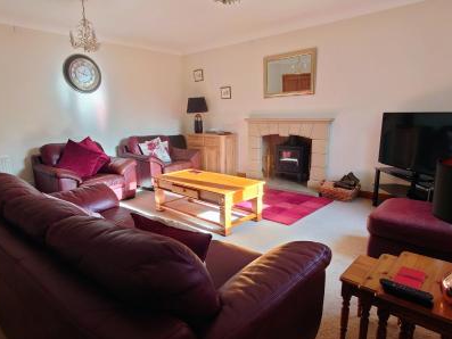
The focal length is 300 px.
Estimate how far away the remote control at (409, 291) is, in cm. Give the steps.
Edges: (380, 283), (433, 302)
True span across the view ≈ 22.0 cm
Apparent span = √((433 − 380)² + (302 − 283)²) = 56 px
Depth = focal length × true span / apparent span = 300 × 22.0 / 56 = 117.9 cm
